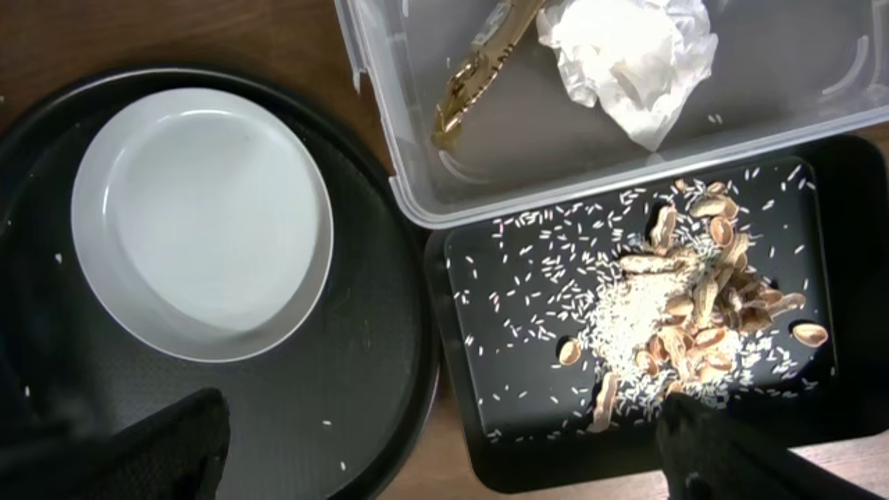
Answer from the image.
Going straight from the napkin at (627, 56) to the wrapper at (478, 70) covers 3.4 inches.
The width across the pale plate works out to 7.2 inches.
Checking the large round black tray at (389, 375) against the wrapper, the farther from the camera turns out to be the large round black tray.
